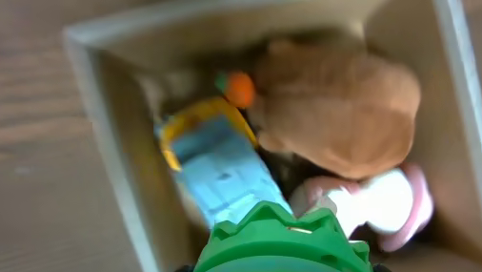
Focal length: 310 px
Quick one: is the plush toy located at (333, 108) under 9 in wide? yes
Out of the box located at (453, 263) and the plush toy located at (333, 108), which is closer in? the plush toy
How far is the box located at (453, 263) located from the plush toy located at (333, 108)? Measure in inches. 5.2 in
